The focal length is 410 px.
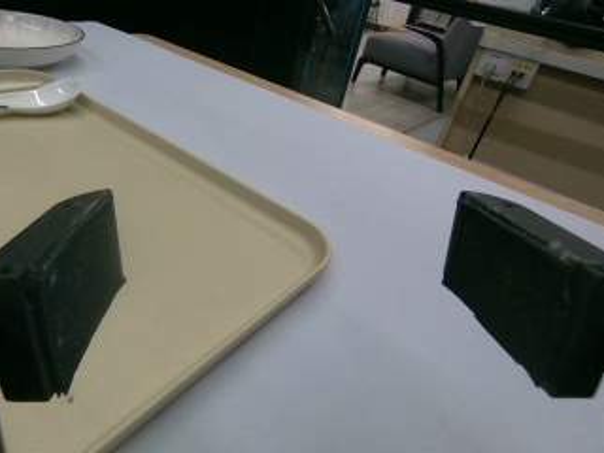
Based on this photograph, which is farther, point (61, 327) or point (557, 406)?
point (557, 406)

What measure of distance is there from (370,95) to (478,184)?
2945 mm

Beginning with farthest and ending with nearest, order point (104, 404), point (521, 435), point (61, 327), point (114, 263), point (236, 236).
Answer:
point (236, 236) → point (521, 435) → point (104, 404) → point (114, 263) → point (61, 327)

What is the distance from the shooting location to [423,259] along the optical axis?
0.934 ft

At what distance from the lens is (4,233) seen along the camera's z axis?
0.698ft

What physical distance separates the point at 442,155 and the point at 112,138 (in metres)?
0.38

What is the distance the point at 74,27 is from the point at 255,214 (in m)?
0.41

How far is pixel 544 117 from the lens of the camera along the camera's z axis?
1.38 m

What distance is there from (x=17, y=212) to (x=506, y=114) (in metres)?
1.51

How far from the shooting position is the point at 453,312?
0.24 metres

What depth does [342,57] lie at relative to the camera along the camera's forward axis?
205.6cm

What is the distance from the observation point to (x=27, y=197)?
0.24 meters

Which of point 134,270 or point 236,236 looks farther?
point 236,236

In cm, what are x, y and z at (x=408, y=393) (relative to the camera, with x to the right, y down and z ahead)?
(4.8, 7.6, 19.1)

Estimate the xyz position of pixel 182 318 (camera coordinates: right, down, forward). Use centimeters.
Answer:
(-5.8, 4.4, 19.4)

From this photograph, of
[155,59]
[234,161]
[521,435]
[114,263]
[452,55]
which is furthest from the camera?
[452,55]

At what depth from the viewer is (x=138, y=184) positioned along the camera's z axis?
0.28 metres

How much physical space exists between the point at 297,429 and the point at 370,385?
0.141 feet

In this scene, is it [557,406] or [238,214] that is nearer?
[557,406]

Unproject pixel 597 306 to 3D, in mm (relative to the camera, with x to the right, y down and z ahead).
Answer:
(49, 13, 73)

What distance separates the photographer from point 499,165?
4.924ft

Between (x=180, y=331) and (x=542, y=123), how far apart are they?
1.51 meters

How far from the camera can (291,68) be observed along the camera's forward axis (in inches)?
63.32
